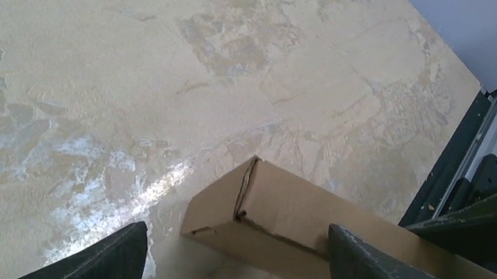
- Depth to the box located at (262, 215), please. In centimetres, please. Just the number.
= 14.5
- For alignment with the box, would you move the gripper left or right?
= right
